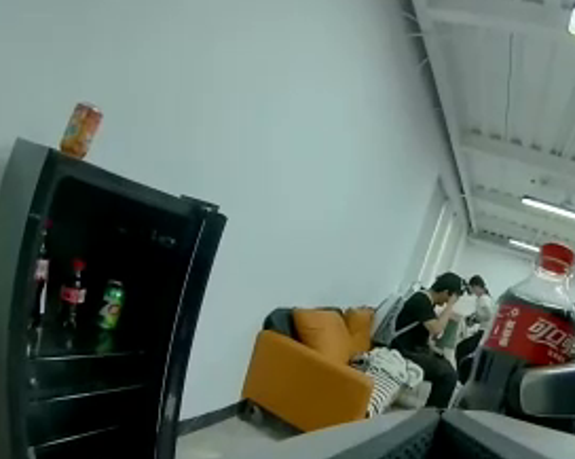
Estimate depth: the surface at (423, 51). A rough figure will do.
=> 228 centimeters
